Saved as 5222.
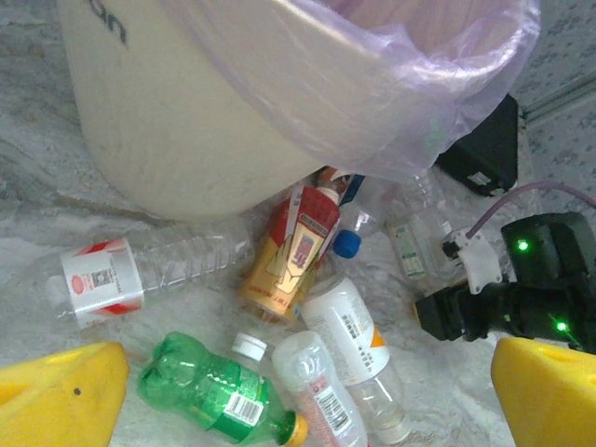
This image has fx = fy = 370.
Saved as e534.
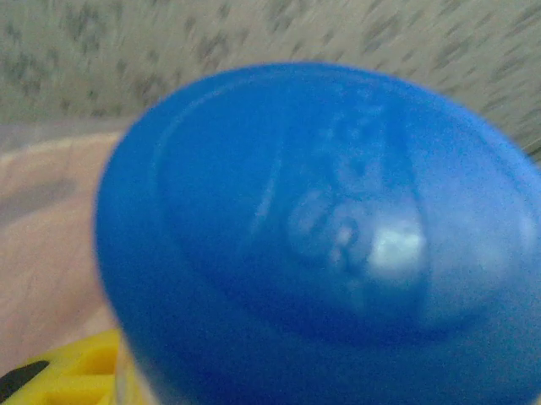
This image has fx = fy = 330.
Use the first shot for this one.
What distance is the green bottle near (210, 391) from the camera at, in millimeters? The depth is 298 mm.
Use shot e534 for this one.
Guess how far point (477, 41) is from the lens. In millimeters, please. Approximately 405 mm.
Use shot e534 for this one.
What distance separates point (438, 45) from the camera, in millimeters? Looks like 397 mm.
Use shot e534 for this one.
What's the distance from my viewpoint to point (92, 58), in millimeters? 325 mm.
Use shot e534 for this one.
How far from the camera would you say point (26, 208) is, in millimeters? It's 186 mm away.
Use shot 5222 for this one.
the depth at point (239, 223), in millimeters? Point (239, 223) sits about 380 mm away.
